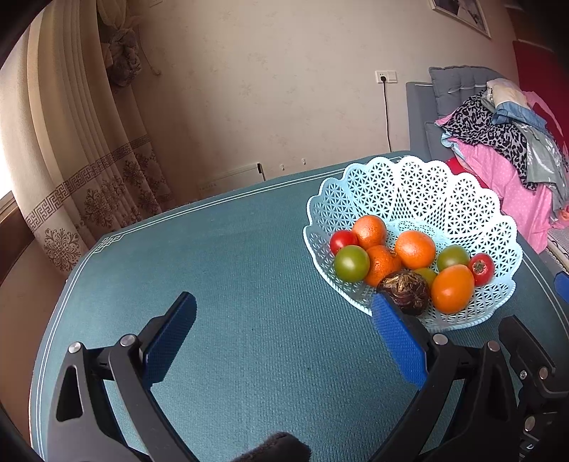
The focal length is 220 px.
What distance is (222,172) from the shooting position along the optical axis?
4.247 ft

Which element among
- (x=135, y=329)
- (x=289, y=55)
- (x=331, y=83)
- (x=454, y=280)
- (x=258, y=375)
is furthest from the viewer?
(x=331, y=83)

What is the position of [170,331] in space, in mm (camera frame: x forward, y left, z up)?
(77, 47, -42)

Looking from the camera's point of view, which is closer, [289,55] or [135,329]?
[135,329]

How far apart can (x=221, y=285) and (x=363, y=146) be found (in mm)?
1434

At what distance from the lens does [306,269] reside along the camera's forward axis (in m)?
0.229

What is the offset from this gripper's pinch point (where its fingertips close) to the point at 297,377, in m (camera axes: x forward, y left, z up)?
(0.011, -0.012, -0.077)

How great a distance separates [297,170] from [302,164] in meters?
0.057

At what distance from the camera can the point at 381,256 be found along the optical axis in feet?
0.547

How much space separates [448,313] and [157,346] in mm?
180

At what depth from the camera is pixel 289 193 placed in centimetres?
36.6

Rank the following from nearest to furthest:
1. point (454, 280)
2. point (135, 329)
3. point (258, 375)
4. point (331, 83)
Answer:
1. point (454, 280)
2. point (258, 375)
3. point (135, 329)
4. point (331, 83)

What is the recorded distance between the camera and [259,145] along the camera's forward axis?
124.5cm

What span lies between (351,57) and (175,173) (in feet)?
4.425

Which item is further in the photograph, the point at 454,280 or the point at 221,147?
the point at 221,147

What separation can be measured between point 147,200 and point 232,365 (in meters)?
0.989

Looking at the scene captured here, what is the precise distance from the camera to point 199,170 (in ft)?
4.120

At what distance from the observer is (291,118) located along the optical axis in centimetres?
118.2

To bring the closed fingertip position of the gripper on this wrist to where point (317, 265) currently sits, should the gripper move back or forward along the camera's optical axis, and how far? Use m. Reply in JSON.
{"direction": "forward", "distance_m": 0.025}

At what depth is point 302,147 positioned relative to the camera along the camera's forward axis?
1.293 meters

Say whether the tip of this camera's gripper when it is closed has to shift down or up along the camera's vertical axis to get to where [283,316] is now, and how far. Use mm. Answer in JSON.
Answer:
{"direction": "down", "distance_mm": 42}

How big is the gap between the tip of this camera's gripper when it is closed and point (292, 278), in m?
0.093

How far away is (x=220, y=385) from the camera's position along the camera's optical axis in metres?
0.144

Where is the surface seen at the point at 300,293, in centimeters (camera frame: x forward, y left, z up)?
(20.7, -1.8, -5.9)

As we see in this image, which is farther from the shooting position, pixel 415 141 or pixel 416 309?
pixel 415 141

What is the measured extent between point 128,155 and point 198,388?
3.281 feet

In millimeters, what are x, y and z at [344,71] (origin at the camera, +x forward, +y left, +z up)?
(1043, -387, 996)
